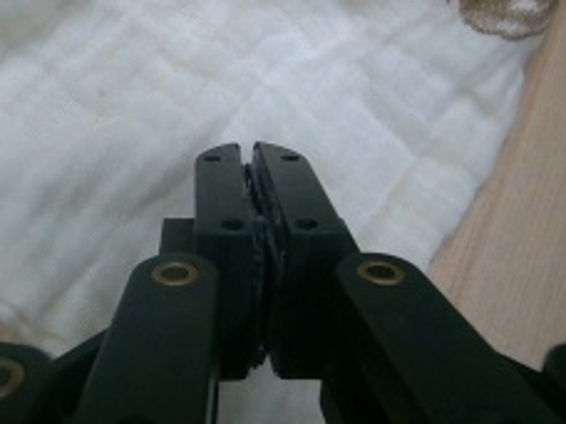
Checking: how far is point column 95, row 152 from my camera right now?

11 centimeters

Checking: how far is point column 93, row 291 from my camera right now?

10 centimeters

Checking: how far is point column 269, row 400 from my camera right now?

10 centimeters

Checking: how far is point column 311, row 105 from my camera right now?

12 centimeters

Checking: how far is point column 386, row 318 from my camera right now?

6 centimeters

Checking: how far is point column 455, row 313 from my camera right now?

7 centimeters

